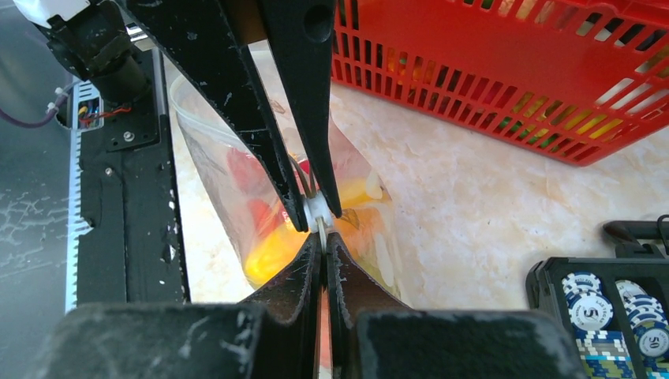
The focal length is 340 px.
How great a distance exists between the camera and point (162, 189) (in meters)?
0.435

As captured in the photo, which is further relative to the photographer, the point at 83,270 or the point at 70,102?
the point at 70,102

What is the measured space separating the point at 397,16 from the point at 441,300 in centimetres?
30.3

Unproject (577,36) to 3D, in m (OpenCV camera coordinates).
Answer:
(0.203, -0.130, 0.282)

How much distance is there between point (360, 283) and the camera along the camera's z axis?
9.1 cm

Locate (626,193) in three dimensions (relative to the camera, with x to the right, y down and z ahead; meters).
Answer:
(0.369, 0.001, 0.427)

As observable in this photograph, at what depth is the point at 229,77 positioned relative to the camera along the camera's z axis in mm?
87

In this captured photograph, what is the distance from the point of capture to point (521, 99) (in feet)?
1.238

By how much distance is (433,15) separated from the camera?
323 millimetres

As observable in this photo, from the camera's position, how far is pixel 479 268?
1.280 feet

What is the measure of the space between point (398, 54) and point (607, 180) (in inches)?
12.47

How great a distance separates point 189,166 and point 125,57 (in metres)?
0.163

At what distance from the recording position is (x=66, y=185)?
43.4 centimetres

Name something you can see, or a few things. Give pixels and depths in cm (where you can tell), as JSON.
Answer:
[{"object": "zipper", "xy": [315, 212], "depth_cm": 13.0}, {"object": "zip-top bag", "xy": [207, 134]}]

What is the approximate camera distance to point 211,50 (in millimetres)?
80

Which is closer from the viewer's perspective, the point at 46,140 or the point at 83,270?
the point at 83,270

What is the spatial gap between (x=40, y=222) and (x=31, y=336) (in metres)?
0.134

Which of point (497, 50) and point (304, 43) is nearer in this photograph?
point (304, 43)
